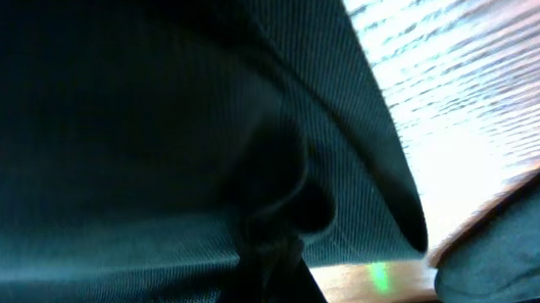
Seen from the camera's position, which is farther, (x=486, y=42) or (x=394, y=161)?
(x=394, y=161)

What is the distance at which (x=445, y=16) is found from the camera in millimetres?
59

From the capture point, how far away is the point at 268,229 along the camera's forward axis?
9.6cm

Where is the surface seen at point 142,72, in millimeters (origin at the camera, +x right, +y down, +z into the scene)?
(-25, -15, 64)

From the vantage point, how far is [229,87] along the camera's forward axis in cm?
6.7

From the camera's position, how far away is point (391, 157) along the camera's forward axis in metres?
0.091

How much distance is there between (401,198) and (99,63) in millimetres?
87

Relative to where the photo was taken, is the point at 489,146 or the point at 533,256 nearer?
the point at 489,146

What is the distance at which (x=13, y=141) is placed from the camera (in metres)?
0.074

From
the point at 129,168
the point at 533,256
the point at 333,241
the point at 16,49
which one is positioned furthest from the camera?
the point at 533,256

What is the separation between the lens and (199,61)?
2.47 inches

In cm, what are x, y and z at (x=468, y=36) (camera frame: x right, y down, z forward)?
(3.8, -2.2, 6.3)

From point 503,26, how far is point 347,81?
0.100ft

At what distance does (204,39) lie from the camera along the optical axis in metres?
0.060

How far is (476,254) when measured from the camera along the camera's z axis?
0.497 ft

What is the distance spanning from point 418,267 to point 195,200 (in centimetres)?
14.9

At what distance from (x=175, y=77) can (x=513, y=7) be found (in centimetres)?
6.4

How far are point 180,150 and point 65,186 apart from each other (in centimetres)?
3.3

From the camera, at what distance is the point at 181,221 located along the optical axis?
99 mm

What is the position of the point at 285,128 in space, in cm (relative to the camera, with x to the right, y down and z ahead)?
(0.4, -0.5, 7.7)

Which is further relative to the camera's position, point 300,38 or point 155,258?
point 155,258

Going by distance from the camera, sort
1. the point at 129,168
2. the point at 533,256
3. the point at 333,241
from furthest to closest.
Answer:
the point at 533,256 → the point at 333,241 → the point at 129,168

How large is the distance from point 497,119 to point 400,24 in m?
0.044
